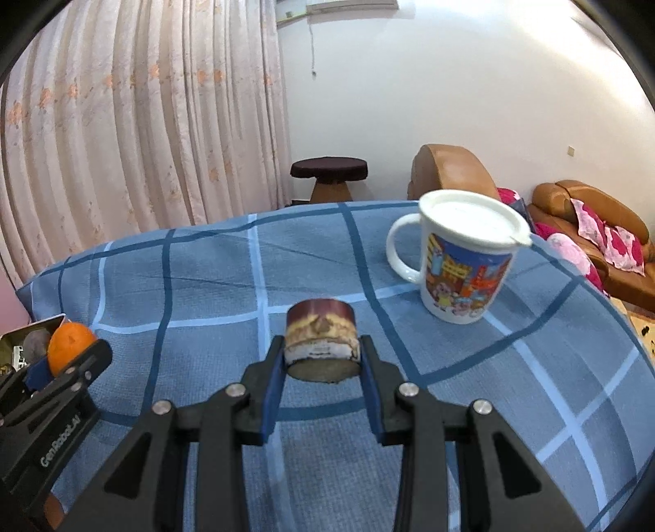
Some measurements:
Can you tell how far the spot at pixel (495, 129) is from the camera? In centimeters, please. Roughly 154.9 cm
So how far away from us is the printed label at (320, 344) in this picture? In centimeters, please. Roughly 9.7 cm
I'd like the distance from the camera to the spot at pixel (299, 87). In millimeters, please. Roughly 1868 mm
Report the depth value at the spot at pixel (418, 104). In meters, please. Roughly 1.692 m
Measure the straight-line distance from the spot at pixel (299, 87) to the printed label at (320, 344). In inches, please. Roughly 101.3 in
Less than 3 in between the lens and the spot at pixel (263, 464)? No
